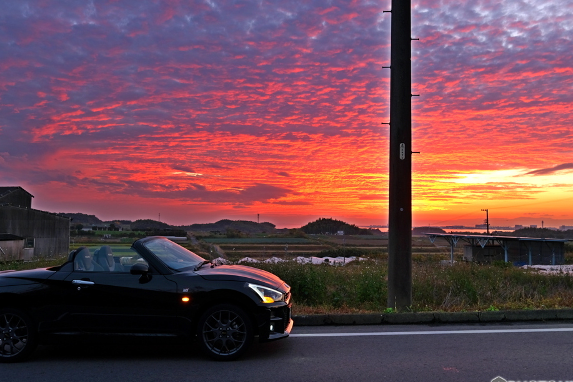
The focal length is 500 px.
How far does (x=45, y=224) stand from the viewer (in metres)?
46.1

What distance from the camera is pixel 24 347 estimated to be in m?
6.04

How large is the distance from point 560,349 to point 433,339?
59.0 inches

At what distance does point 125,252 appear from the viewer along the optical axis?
6.39m

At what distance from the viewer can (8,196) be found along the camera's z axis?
49.4 metres

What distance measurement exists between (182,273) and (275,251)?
55.9 metres

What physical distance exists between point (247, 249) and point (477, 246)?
98.7 ft

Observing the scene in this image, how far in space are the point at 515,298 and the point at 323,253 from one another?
56389mm

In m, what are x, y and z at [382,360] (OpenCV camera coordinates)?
(1.11, 1.96, 5.79)

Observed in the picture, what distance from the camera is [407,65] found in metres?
8.76

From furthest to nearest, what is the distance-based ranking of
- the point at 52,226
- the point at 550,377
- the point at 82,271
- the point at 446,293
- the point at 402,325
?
the point at 52,226 > the point at 446,293 > the point at 402,325 > the point at 82,271 > the point at 550,377

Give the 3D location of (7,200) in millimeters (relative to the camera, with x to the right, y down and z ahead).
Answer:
(-27537, 964, 49111)

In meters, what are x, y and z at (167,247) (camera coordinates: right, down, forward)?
(-1.64, 0.78, 6.87)

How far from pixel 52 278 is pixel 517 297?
7.84 metres

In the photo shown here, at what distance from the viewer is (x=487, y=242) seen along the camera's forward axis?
60782 millimetres

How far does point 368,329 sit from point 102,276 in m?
3.88

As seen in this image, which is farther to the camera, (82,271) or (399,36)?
(399,36)

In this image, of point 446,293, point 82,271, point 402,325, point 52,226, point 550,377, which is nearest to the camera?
point 550,377

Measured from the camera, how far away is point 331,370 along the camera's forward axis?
215 inches

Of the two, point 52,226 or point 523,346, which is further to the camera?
point 52,226

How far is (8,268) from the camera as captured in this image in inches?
489

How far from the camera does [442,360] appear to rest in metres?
5.78

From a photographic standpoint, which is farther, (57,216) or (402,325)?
(57,216)
